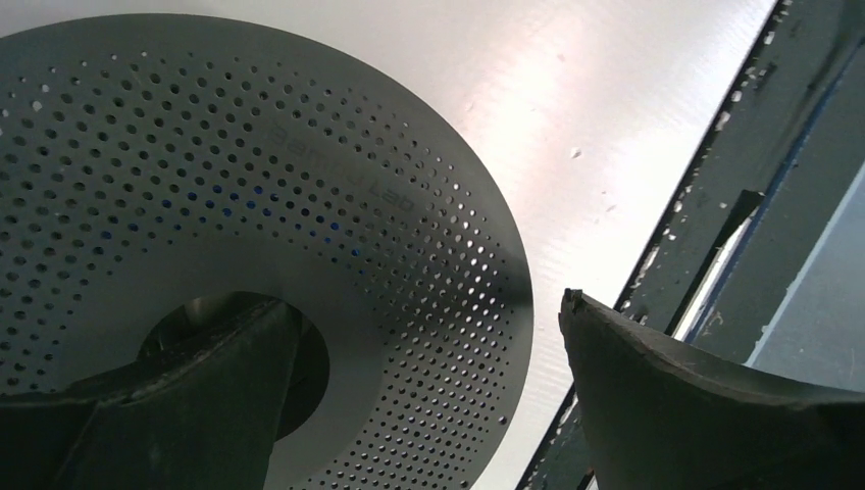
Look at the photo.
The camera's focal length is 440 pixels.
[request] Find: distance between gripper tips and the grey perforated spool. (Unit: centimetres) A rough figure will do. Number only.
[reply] 7
